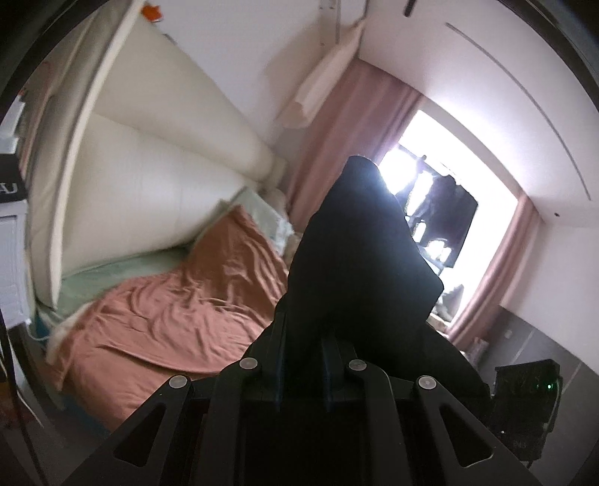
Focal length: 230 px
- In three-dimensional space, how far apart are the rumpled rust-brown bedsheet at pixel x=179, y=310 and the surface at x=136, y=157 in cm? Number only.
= 43.4
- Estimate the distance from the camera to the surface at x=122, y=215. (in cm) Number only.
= 46.3
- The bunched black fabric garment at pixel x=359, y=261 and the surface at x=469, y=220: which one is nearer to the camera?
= bunched black fabric garment at pixel x=359, y=261
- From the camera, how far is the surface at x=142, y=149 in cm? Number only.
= 45.4
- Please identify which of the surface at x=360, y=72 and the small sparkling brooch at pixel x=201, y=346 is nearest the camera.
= no small sparkling brooch in view
